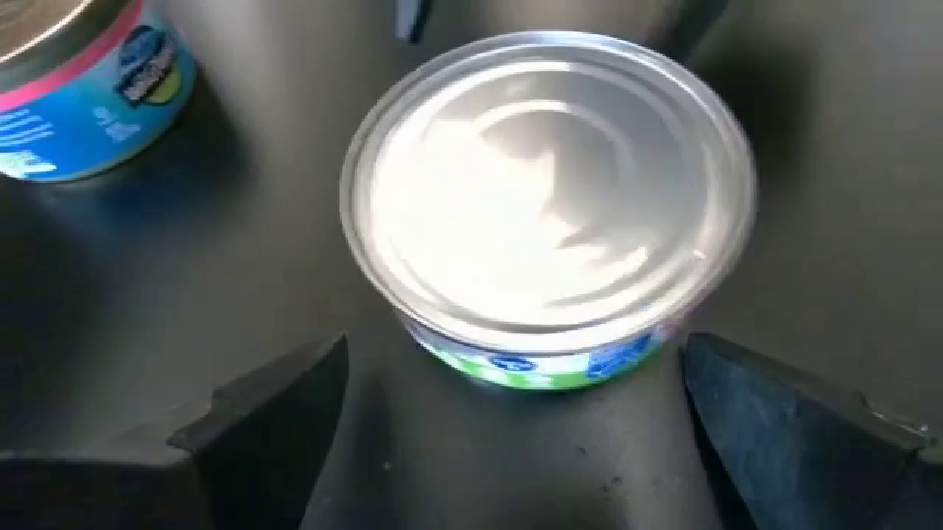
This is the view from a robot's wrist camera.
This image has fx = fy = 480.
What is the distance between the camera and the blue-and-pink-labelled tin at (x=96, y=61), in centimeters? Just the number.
14.2
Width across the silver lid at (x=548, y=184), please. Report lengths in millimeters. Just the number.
79
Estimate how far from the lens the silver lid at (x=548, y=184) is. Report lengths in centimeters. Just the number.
9.4
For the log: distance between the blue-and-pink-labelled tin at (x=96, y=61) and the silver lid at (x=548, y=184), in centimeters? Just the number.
14.5
